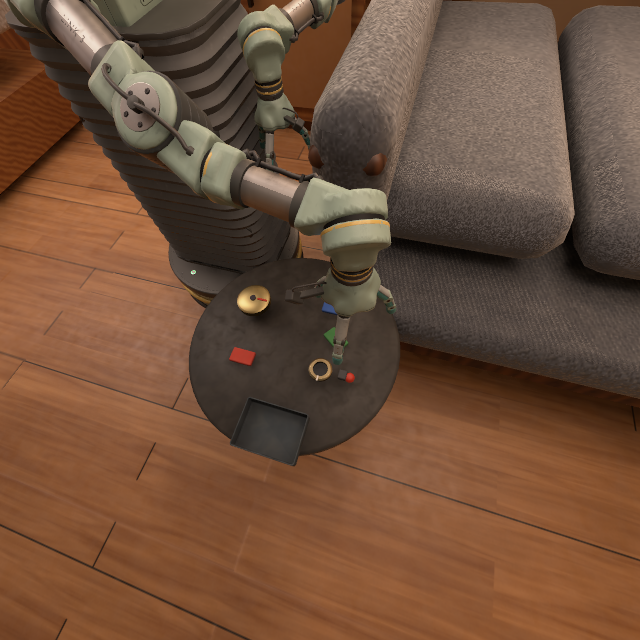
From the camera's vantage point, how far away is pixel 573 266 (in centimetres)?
86.8

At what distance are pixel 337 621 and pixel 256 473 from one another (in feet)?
1.549

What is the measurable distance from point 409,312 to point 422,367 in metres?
0.470

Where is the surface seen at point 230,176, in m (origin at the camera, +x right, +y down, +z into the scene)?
(-0.104, -0.167, 0.356)

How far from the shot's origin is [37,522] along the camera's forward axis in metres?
1.051

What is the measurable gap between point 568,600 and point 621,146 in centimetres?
124.2

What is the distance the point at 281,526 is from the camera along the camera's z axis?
1001mm

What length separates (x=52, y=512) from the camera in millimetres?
1062

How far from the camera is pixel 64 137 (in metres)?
2.148

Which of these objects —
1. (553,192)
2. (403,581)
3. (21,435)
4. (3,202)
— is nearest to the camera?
(553,192)

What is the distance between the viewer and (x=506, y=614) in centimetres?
87.0

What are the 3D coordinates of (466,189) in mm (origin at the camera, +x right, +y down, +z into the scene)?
(345, -308, 721)

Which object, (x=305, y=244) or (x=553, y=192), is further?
(x=305, y=244)

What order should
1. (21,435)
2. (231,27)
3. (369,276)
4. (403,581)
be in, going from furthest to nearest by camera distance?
(21,435)
(403,581)
(231,27)
(369,276)

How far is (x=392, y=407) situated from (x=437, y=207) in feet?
2.407

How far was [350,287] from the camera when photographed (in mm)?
427

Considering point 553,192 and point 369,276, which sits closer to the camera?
point 369,276

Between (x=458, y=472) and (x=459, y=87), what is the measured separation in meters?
1.223

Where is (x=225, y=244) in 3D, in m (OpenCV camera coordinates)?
(-0.326, -0.260, 1.053)

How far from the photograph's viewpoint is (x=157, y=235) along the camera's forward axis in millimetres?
1649

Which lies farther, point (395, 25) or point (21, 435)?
point (21, 435)

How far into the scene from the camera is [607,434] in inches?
42.01

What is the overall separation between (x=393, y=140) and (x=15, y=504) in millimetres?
1652
